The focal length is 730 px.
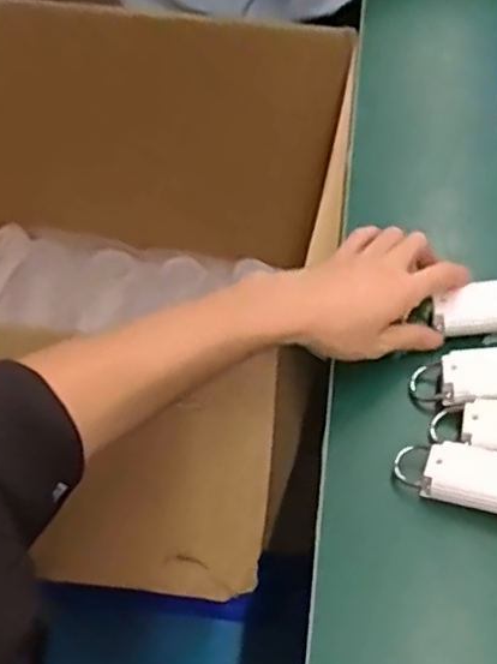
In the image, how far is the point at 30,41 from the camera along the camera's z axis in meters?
1.215

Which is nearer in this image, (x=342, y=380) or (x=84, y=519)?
(x=342, y=380)

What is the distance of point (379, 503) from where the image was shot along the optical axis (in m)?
0.496

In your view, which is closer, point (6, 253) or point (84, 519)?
point (84, 519)

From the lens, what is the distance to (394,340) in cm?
53.5

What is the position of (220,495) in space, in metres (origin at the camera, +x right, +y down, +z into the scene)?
(-0.022, 0.139, 0.604)

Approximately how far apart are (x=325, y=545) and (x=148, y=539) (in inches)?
7.17

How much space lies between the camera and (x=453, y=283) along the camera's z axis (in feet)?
1.831

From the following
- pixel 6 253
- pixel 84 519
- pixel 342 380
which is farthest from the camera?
pixel 6 253

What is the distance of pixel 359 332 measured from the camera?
0.509m

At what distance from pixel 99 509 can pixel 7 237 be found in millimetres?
696

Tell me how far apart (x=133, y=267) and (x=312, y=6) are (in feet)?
1.440

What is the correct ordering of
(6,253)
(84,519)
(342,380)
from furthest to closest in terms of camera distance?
1. (6,253)
2. (84,519)
3. (342,380)

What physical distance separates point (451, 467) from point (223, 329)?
0.576 ft

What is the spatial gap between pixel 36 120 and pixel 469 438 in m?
1.008

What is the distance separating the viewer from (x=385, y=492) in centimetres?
49.8

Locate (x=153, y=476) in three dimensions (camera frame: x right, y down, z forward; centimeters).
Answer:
(-7.6, 12.2, 60.6)

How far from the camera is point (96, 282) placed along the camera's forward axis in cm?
118.9

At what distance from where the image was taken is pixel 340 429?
20.86 inches

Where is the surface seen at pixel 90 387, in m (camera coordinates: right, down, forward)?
(-0.084, 0.035, 0.425)

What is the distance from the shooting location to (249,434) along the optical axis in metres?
0.596

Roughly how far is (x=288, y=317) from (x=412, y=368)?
131 mm
